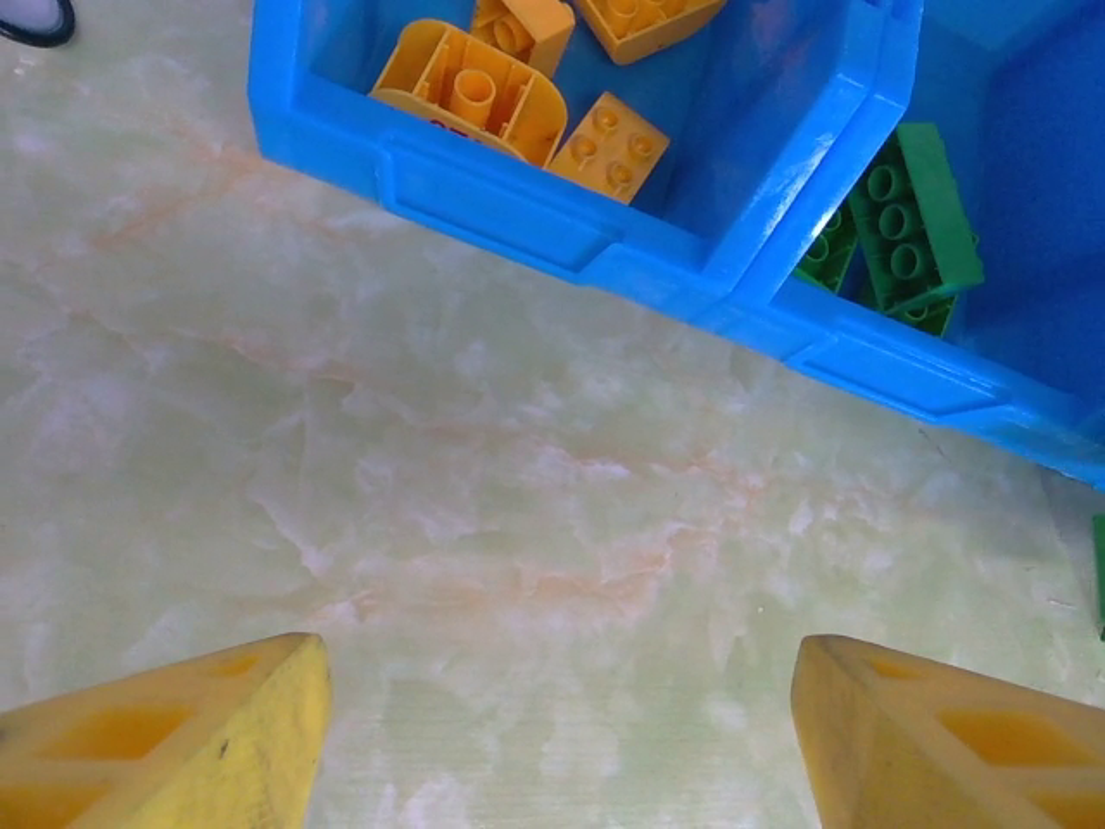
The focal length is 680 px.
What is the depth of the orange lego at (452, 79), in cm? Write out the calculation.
Real span ≈ 6.3 cm
Edges: (392, 52), (563, 130)
Apparent span = sqrt((563 - 392)^2 + (130 - 52)^2) = 188 px
Distance from the camera = focal length * real span / apparent span = 680 * 6.3 / 188 = 22.8 cm
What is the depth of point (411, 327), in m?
0.241
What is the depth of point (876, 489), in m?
0.281
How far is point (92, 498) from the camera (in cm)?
20.3
